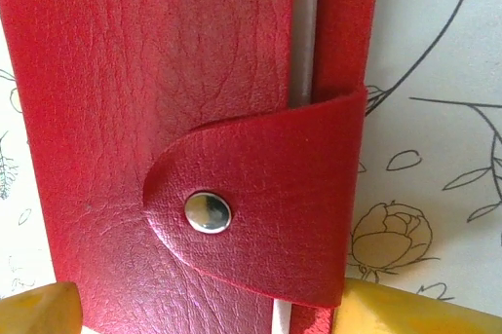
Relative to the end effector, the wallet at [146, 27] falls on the left.
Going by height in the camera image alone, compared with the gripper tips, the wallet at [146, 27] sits higher.
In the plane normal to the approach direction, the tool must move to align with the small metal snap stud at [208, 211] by 0.00 m to the right and 0.03 m up.
